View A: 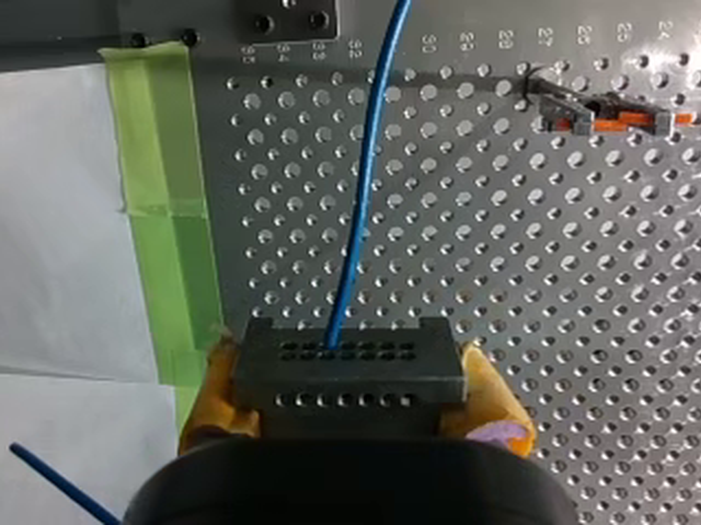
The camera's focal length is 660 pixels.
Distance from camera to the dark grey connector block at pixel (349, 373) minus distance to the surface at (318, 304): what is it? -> -29.5 cm
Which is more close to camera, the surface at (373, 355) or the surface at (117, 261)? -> The surface at (373, 355)
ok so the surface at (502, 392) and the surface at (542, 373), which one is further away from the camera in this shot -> The surface at (542, 373)
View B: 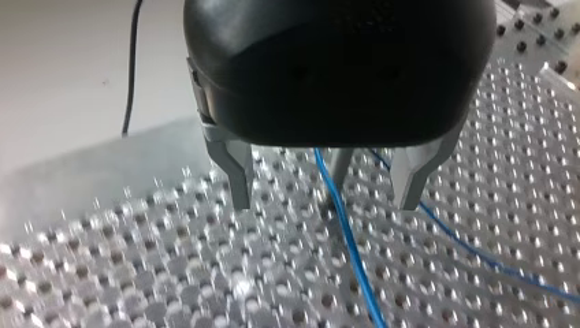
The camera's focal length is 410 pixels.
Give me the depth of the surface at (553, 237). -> 29.0 cm
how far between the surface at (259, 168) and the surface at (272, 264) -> 7.4 cm
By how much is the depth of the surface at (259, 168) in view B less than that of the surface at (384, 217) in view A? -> 9.3 cm
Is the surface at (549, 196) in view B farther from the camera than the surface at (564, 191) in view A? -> No
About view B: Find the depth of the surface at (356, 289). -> 25.3 cm
